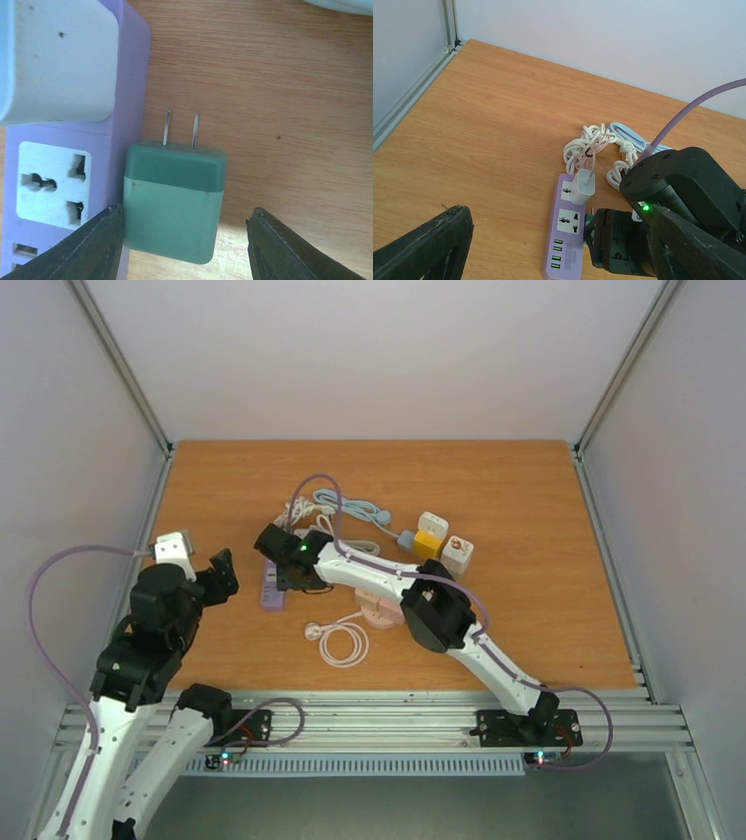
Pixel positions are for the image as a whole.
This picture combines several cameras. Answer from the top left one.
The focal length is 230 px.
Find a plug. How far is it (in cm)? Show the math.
Pixel: (173, 200)
Opposite edges: (124, 177), (223, 193)
Size in the image = sqrt((223 - 124)^2 + (193 - 177)^2) = 100 px
Real size: about 3.9 cm
Depth = focal length * real size / size in the image = 230 * 3.9 / 100 = 9.0 cm
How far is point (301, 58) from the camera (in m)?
0.101
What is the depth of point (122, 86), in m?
0.092
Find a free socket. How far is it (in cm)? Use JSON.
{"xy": [54, 186], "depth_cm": 9.6}
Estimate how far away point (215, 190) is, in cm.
8.6
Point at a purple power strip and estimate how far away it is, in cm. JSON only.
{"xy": [133, 76], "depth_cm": 9.9}
